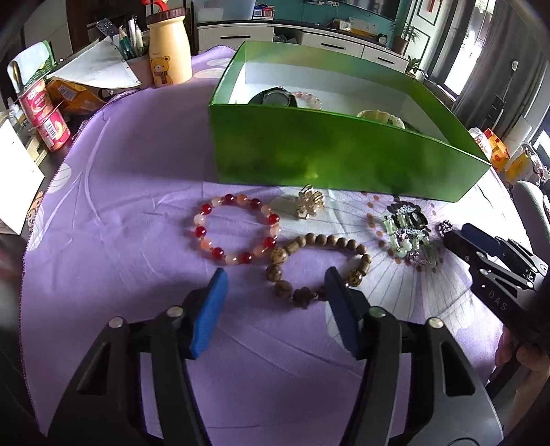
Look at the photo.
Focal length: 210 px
more remote of pixel (255, 98) and pixel (249, 352): pixel (255, 98)
pixel (219, 339) depth estimate (millimetres): 109
farther from camera (pixel (267, 198) vs pixel (233, 269)): pixel (267, 198)
